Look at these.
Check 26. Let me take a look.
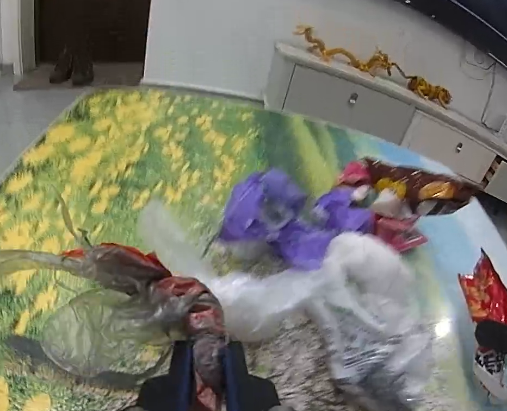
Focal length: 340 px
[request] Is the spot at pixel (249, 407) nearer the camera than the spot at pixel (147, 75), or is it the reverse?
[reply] The spot at pixel (249, 407).
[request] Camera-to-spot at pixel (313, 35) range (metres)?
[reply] 1.3 m.
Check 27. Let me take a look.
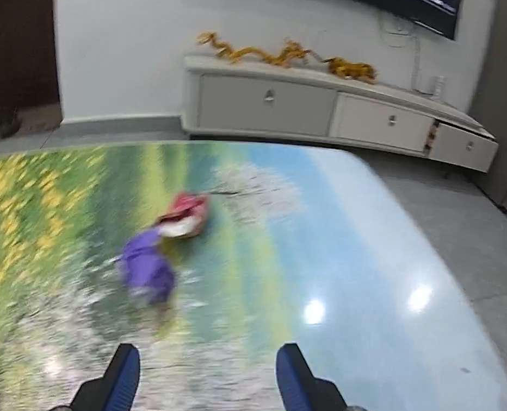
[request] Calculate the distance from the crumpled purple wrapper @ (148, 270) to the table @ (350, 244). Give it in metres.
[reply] 0.2 m.
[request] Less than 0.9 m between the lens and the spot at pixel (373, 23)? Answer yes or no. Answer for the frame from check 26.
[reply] No.
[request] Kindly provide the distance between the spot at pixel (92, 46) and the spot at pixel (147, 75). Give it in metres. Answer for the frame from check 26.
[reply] 0.8 m.
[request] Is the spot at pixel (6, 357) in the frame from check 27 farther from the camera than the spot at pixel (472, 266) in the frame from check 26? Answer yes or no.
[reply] No.
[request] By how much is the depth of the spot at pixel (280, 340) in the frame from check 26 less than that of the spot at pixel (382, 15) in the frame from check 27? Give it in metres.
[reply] 1.3 m.
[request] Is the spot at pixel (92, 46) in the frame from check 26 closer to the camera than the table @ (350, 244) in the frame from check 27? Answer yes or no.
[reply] No.
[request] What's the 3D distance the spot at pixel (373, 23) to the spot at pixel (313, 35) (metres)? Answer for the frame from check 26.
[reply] 0.3 m.
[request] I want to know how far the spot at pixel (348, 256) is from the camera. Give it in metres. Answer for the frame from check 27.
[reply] 0.3 m.
